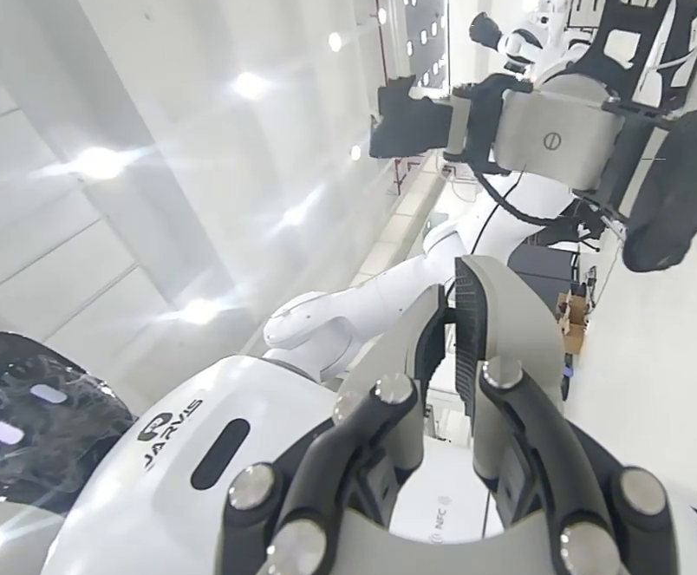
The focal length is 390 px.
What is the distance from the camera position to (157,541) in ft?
1.276

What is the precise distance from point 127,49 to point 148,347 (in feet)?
10.014

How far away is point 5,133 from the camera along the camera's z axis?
3.946 meters

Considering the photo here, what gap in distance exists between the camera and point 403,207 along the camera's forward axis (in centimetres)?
760.3

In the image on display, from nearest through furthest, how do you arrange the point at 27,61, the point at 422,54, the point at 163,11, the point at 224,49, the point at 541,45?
the point at 541,45 → the point at 27,61 → the point at 163,11 → the point at 224,49 → the point at 422,54

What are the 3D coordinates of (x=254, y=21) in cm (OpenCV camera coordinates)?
(-105.9, -327.0, 512.6)

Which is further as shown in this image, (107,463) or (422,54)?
(422,54)

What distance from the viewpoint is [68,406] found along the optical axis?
587mm

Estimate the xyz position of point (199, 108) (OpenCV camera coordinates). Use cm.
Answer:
(-156.7, -202.4, 489.9)

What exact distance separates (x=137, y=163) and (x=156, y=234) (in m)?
0.748

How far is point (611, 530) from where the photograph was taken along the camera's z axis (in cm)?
5.4

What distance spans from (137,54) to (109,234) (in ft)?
5.854

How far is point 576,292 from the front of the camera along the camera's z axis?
4.545 m

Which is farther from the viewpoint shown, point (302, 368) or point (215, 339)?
point (215, 339)

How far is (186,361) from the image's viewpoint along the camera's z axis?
5443 mm

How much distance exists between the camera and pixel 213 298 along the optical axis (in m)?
5.538

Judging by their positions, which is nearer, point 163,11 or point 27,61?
point 27,61

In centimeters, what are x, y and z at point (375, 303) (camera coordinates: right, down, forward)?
(4.7, 2.3, 57.9)

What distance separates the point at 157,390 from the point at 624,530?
5.725 metres

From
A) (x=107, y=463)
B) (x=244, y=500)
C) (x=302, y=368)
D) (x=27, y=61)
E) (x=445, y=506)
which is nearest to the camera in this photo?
(x=244, y=500)

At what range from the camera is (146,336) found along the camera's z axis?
5046 mm

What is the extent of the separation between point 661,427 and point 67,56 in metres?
5.504

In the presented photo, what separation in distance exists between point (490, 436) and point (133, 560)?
1.354 feet
